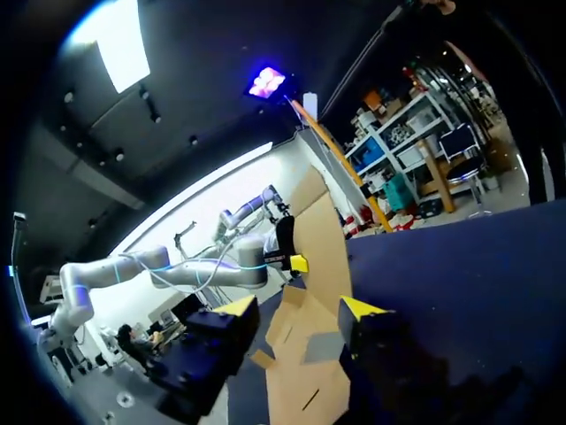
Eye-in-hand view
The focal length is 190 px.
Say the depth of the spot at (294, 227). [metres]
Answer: Roughly 0.356 metres from the viewpoint.
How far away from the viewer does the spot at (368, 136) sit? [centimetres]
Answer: The spot at (368, 136) sits about 253.4 centimetres away.
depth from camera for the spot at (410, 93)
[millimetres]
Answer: Looks like 1479 millimetres.
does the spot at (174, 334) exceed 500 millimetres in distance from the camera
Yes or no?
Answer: Yes.
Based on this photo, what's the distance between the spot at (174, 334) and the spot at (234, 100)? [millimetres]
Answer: Just about 3336 millimetres.
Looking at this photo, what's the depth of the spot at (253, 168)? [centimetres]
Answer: The camera is 346.5 centimetres from the spot at (253, 168).
